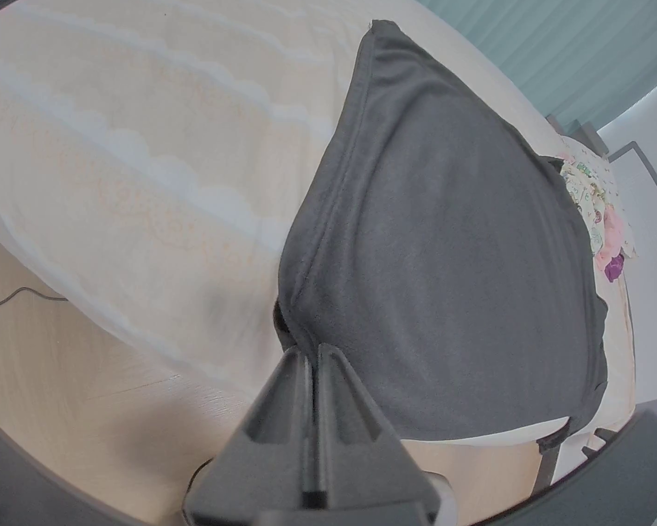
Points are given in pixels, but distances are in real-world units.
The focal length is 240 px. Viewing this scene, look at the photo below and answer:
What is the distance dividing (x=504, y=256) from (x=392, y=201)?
0.427 ft

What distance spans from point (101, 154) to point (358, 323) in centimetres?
14.6

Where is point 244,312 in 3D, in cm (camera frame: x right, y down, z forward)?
(-3.4, 2.1, 9.6)

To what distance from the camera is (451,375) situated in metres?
0.14

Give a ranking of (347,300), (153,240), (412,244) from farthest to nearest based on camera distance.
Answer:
(412,244)
(347,300)
(153,240)

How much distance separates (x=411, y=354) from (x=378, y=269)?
0.05 m

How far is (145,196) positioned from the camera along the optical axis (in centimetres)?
8.4

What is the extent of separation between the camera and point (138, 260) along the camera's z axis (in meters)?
0.08

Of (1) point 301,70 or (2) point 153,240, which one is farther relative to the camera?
(1) point 301,70

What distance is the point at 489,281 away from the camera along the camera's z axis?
0.17 meters

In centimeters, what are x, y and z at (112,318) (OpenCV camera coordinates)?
(-10.0, 3.0, 8.8)

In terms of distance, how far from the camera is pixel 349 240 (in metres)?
0.12

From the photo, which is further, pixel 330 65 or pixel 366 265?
pixel 330 65

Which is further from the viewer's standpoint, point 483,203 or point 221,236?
point 483,203

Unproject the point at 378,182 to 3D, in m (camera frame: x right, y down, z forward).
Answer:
(0.031, -0.048, 0.140)

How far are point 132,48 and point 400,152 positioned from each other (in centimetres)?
20.2

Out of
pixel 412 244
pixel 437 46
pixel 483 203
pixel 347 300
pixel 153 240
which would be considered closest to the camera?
pixel 153 240

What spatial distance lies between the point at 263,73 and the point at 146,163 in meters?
0.10

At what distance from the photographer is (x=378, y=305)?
0.12 m

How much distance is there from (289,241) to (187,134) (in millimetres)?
75

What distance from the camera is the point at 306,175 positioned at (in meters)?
0.12

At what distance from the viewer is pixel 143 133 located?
0.09 meters

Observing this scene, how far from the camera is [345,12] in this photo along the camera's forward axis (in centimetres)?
22.8
